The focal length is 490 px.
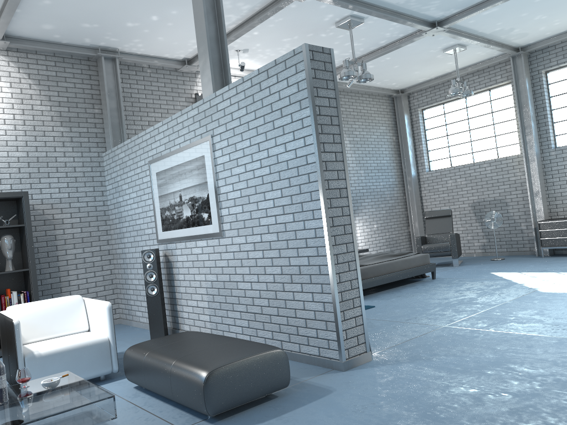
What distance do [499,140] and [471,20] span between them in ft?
11.1

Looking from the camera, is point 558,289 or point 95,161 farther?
point 95,161

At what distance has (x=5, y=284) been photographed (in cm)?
609

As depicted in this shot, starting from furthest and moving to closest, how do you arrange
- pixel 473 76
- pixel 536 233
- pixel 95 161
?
pixel 473 76
pixel 536 233
pixel 95 161

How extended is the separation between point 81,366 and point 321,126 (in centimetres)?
275

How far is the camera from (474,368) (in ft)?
11.2

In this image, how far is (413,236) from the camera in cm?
1155

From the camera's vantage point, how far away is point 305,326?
157 inches

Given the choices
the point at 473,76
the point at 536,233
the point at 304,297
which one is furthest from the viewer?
the point at 473,76

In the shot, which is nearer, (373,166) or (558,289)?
(558,289)

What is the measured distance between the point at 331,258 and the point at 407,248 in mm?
8259

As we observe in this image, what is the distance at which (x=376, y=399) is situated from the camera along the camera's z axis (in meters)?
3.03

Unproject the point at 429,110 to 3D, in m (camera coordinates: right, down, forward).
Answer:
(3.42, -2.38, 11.50)

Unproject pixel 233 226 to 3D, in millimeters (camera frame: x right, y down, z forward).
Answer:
(-472, 134, 4677)

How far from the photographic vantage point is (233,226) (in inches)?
184

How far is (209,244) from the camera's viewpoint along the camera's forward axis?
5049mm

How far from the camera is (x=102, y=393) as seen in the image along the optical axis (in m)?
2.81

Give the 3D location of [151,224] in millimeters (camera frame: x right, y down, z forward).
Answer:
(-1640, 155, 6097)

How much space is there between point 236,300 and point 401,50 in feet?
19.8

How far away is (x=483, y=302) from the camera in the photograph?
5.63m

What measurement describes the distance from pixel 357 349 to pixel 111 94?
211 inches

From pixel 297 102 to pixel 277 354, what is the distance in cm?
192

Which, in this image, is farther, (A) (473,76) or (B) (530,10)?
(A) (473,76)
